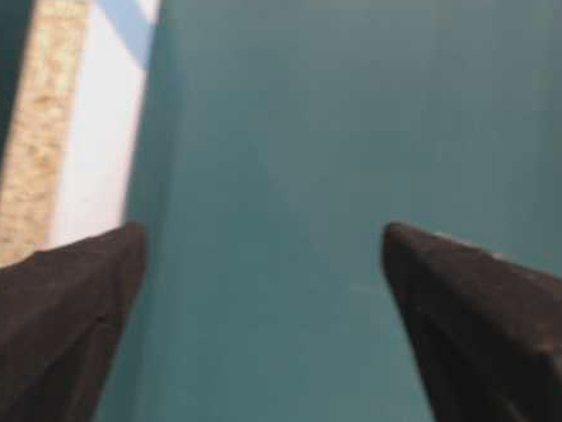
Q1. Tell me how far into the scene the board at (89,112) sits, measured from the camera.
A1. 214 mm

Q2. how far away is the point at (295,359) from the board at (89,112)
A2. 91 mm

Q3. What is the depth value of the point at (9,238)?
A3. 198 mm

Q4. Between the point at (295,359) and the point at (404,261), which is at greater depth?
A4. the point at (295,359)

Q5. What's the camera's distance to the point at (82,350)?
A5. 122 mm

Q6. how far is the point at (404,261) from the point at (82,350) in real life
A6. 52 mm

